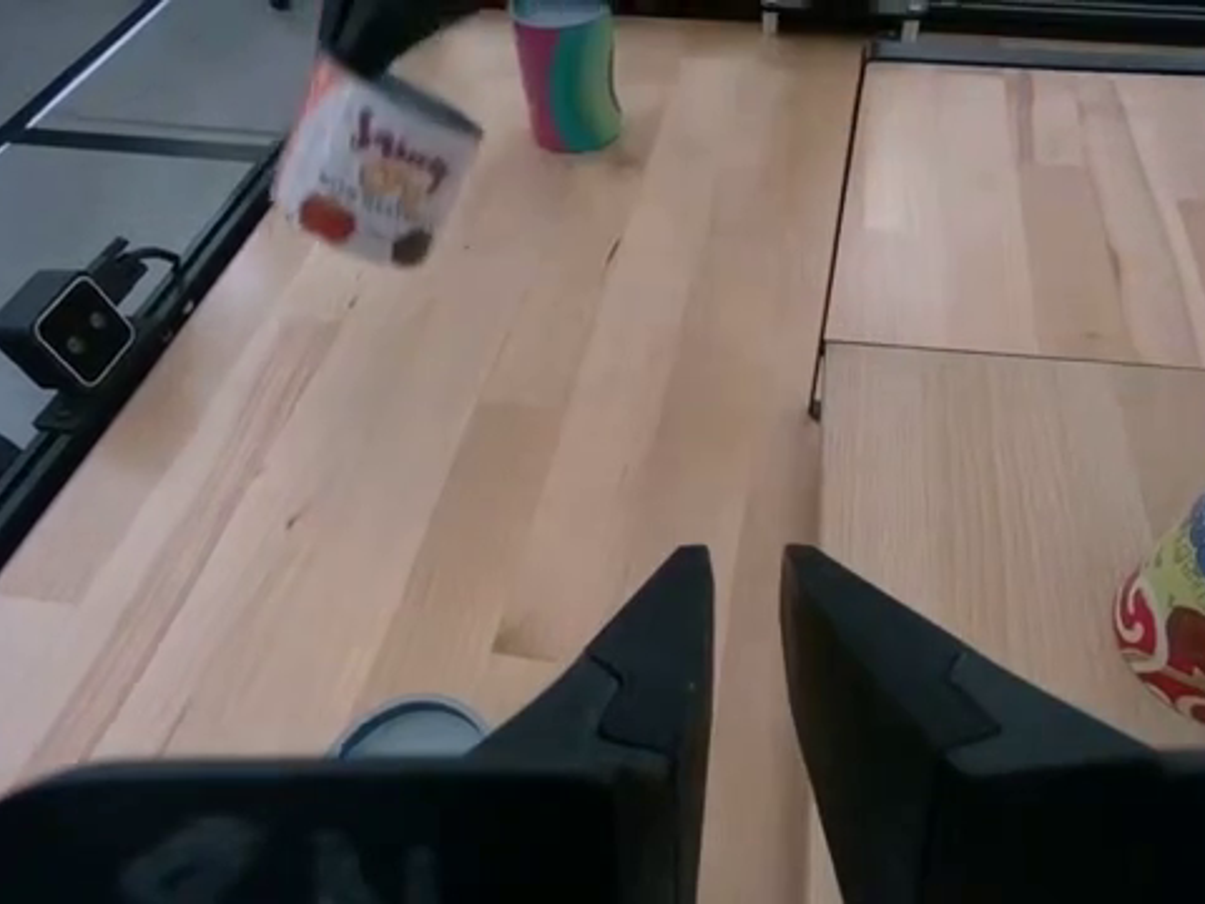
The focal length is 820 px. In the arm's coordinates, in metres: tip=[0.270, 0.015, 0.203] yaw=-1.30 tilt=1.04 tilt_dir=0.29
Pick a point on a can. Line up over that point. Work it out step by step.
Can: pixel (375, 161)
Going straight down, the gripper lands at: (732, 891)
Error right in the image: about -0.123 m
Error up in the image: about 0.208 m
Image right, in the arm's axes = (cos(yaw), sin(yaw)) = (cos(-1.30), sin(-1.30)) = (0.267, -0.964)
Image up, in the arm's axes = (-sin(yaw), cos(yaw)) = (0.964, 0.267)
Move = error right * image right + error up * image up = -0.123 * (0.267, -0.964) + 0.208 * (0.964, 0.267) = (0.168, 0.174) m
Target = tip + move = (0.270, 0.015) + (0.168, 0.174) = (0.438, 0.189) m
Distance to move = sqrt(0.168^2 + 0.174^2) = 0.242 m
Lined up before moving (within 0.02 m)? 0.242 >= 0.02, so no
